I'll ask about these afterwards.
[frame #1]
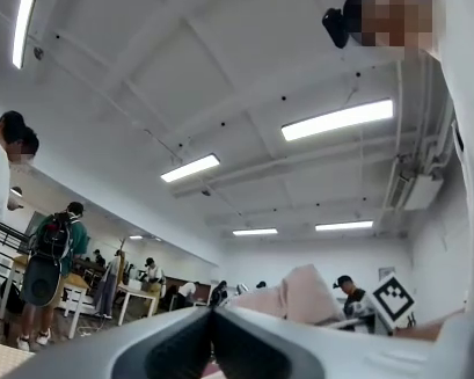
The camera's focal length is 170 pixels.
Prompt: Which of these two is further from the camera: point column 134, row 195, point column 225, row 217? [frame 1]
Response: Point column 225, row 217

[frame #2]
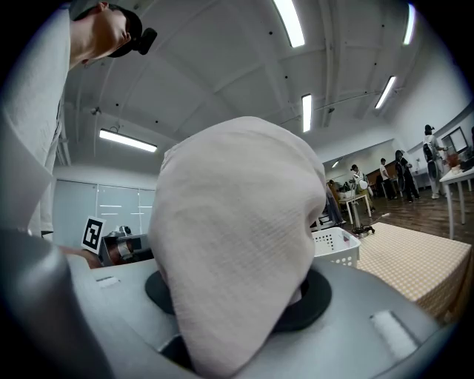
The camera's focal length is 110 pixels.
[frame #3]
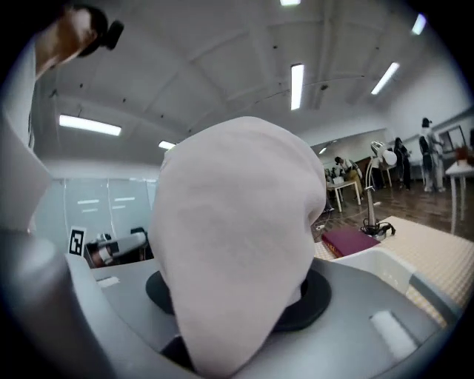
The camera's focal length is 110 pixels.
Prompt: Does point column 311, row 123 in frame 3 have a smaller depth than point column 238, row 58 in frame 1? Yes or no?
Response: No

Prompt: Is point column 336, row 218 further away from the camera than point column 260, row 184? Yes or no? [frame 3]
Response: Yes

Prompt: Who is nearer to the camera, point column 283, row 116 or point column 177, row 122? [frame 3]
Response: Point column 177, row 122

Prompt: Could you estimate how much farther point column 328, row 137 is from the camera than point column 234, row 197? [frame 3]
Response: 2.60 m

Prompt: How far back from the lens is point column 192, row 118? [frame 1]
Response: 2.85 m

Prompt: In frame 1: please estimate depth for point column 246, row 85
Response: 2.34 m

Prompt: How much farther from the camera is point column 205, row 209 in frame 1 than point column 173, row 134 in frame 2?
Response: 2.16 m

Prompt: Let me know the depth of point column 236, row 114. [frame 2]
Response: 2.68 m

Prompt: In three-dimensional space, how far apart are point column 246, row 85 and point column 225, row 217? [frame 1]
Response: 3.50 m

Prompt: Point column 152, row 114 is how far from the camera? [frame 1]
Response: 2.84 m

